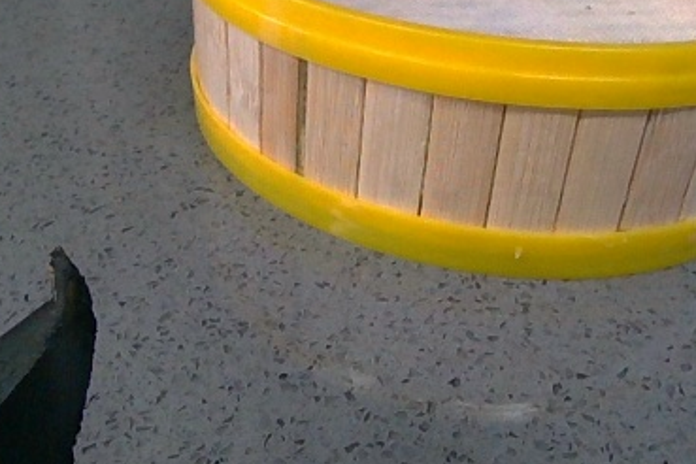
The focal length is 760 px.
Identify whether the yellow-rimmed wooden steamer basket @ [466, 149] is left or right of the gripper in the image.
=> Right!
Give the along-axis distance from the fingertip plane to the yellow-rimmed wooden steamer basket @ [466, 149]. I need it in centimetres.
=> I'd say 8.4 centimetres.
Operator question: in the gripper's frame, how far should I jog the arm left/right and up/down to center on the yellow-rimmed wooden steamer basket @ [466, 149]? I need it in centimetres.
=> Go 2.4 centimetres right and 2.2 centimetres down.
